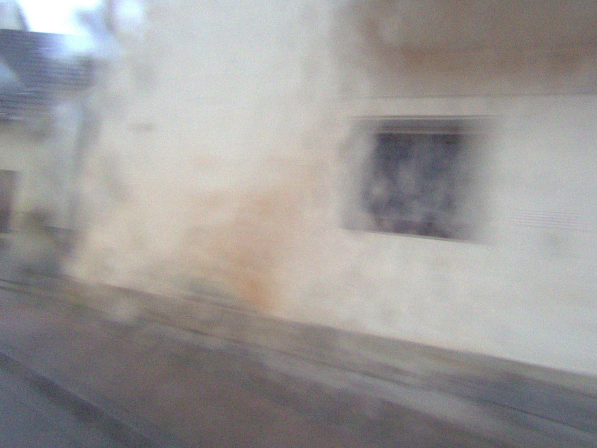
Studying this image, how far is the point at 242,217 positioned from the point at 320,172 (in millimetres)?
1095

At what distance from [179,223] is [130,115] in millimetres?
1671

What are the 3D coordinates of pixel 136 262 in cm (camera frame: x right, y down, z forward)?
(-213, 49, 522)

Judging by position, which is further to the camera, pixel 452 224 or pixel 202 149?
pixel 202 149

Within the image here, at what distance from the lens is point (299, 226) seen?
14.5ft

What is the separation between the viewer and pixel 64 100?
39.7 ft

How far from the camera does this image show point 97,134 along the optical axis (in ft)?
18.4

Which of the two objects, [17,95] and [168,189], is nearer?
[168,189]

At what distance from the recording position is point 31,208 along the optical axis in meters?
11.6

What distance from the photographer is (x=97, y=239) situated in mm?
5489

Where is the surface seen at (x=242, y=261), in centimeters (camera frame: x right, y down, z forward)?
(-66, 43, 464)

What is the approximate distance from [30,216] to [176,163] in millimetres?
9005

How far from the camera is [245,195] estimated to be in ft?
15.4

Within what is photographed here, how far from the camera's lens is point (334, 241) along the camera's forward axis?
428 cm

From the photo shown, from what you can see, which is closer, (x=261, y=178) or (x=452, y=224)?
(x=452, y=224)

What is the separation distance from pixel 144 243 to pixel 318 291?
244cm

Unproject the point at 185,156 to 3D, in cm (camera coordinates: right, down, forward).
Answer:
(-143, -82, 506)

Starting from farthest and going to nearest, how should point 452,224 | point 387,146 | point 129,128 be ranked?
point 129,128 → point 387,146 → point 452,224

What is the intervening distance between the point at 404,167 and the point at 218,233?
2331mm

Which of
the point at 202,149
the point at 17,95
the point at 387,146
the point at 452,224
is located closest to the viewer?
the point at 452,224

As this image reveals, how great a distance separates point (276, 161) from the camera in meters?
4.60

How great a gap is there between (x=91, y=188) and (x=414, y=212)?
4.39 metres

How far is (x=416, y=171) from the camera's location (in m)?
4.34
